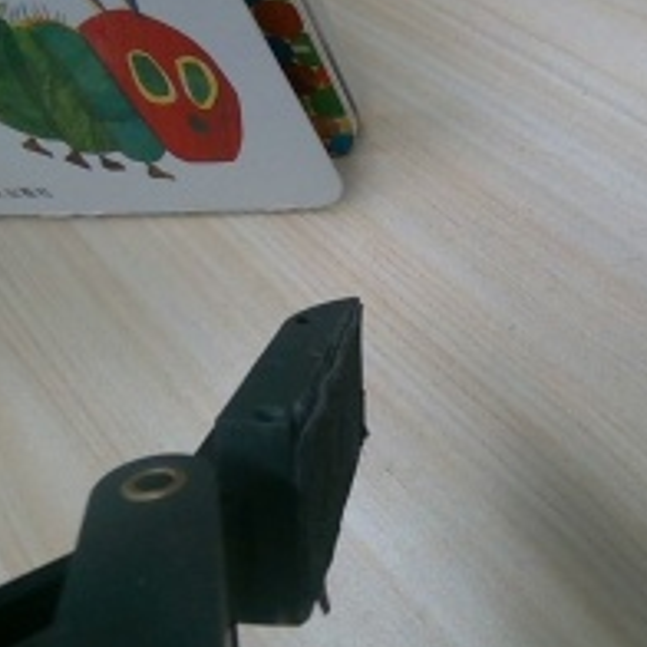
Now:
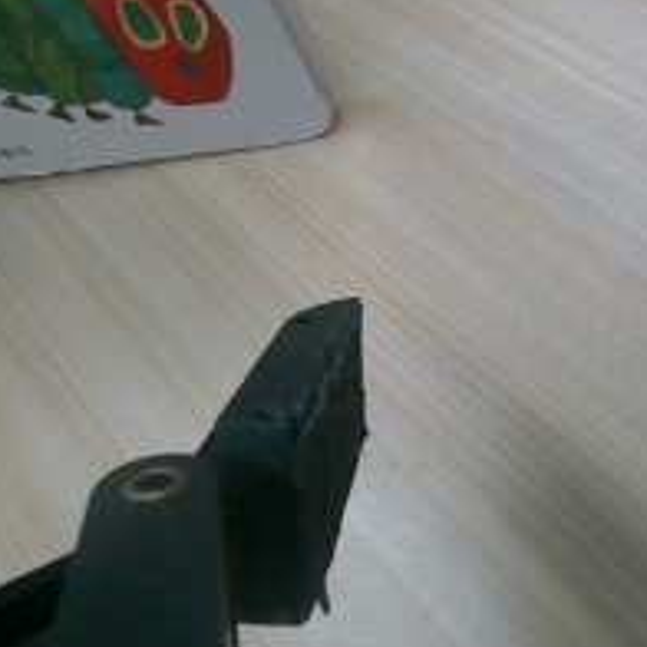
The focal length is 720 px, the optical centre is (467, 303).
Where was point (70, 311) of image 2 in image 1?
[73, 318]
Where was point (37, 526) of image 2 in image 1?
[39, 527]
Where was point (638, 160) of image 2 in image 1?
[630, 170]
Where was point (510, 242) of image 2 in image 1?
[504, 250]
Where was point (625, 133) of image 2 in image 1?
[617, 144]
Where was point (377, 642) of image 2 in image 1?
[374, 641]
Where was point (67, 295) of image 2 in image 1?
[70, 302]
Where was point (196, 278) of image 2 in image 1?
[197, 286]
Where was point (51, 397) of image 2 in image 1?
[53, 402]
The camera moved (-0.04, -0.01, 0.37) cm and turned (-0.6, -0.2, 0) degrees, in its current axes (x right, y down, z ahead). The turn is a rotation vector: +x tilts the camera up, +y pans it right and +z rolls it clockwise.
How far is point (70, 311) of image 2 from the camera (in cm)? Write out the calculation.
Match in image 1: (73, 318)
Lens distortion: small
Corrected for the turn = (73, 318) rotated by (0.6, 0.2, 0) degrees = (76, 310)
Shift in x = 76 - 70 = 6 px, too small to triangulate
Estimated depth ≈ 18.8 cm
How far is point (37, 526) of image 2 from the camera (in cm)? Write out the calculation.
Match in image 1: (39, 527)
Lens distortion: small
Corrected for the turn = (39, 527) rotated by (0.6, 0.2, 0) degrees = (44, 518)
Shift in y = 518 - 526 = -8 px, too small to triangulate
Estimated depth ≈ 16.6 cm
